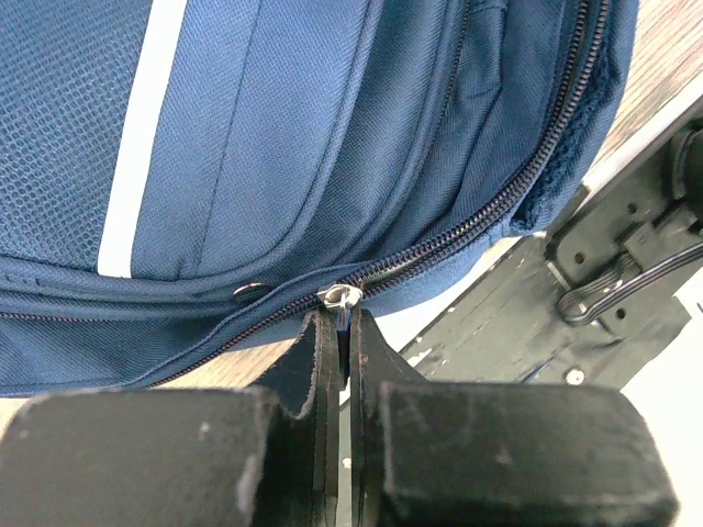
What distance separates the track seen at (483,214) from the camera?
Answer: 136 mm
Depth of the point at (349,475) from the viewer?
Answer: 218 mm
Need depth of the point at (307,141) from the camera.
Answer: 140 mm
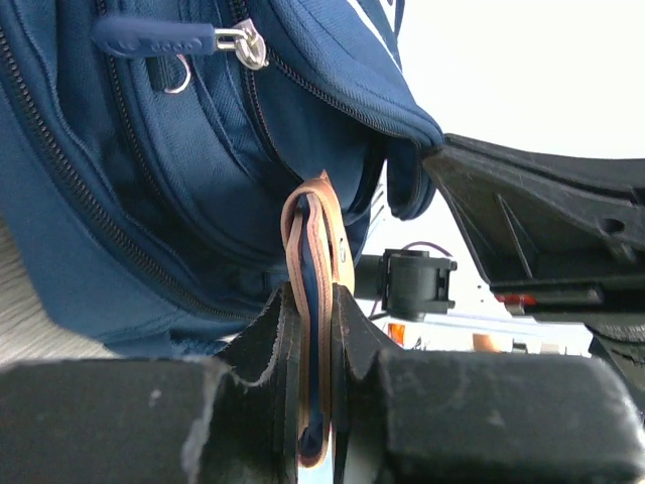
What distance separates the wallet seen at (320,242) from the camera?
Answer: 108 mm
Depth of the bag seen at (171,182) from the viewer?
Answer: 131 mm
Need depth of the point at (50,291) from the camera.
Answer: 140 mm
